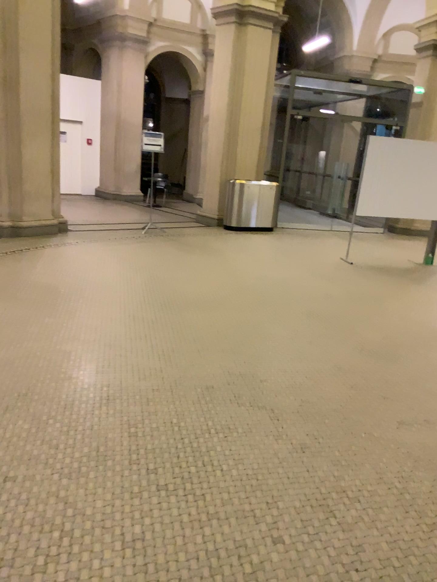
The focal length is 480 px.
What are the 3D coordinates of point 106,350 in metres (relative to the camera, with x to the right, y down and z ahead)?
(-0.81, 0.48, 3.53)

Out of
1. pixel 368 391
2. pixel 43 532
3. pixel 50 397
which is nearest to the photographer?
pixel 43 532

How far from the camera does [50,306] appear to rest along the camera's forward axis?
170 inches

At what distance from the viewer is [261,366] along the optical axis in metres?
3.52

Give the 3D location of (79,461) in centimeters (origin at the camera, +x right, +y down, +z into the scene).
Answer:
(-66, 84, 229)

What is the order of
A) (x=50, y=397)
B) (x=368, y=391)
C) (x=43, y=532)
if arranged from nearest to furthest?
(x=43, y=532) < (x=50, y=397) < (x=368, y=391)

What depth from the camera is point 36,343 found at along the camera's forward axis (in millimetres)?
3547

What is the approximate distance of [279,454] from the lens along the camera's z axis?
2486 millimetres

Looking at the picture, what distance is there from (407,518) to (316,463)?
1.58 ft

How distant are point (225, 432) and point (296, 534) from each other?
77 cm

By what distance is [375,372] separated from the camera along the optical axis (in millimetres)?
3602

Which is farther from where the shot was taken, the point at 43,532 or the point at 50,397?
the point at 50,397

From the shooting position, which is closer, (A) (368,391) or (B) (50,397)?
(B) (50,397)

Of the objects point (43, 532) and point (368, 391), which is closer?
point (43, 532)

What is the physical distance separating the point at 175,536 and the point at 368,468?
1.08 meters

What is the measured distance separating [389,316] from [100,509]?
149 inches

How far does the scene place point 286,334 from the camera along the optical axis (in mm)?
4195

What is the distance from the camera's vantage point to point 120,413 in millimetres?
2725

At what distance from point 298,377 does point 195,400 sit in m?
0.83

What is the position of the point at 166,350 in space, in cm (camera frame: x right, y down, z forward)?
(-39, 49, 362)

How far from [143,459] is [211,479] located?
0.35 metres

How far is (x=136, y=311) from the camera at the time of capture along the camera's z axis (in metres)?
4.39

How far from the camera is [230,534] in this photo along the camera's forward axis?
1931mm
